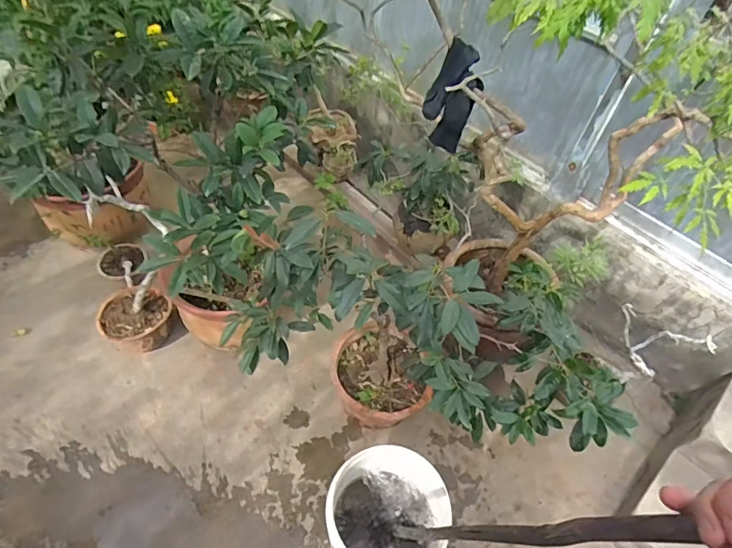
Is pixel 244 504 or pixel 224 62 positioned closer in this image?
pixel 224 62

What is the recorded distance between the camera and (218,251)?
3.067 ft

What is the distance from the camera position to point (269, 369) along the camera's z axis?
1.66 metres

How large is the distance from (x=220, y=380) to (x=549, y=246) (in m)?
1.33

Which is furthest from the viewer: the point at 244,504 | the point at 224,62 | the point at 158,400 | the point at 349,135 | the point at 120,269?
the point at 349,135

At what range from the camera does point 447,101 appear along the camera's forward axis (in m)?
0.98

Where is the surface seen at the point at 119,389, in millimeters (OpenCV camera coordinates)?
(-841, 394, 1597)

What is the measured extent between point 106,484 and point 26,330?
27.31 inches

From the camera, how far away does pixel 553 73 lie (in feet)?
5.12

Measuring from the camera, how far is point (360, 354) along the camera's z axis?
1.55 m

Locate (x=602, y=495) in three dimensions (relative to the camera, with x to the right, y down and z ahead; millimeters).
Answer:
(759, 713, 1505)

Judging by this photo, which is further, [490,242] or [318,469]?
[490,242]

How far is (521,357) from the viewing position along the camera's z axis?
3.700 feet

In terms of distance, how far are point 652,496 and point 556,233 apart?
93.2 centimetres

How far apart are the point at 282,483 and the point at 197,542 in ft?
0.90

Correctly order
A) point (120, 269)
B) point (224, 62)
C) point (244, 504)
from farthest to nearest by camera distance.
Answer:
point (120, 269) > point (244, 504) > point (224, 62)

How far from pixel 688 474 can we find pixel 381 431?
974mm

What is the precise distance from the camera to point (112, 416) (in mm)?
1533

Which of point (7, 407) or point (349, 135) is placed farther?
point (349, 135)

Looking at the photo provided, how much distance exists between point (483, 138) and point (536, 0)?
642 mm

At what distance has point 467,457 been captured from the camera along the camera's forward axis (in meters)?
1.57

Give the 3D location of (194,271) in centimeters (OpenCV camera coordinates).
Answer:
(-35.0, -0.5, 95.7)

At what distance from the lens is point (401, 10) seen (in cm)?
186.5
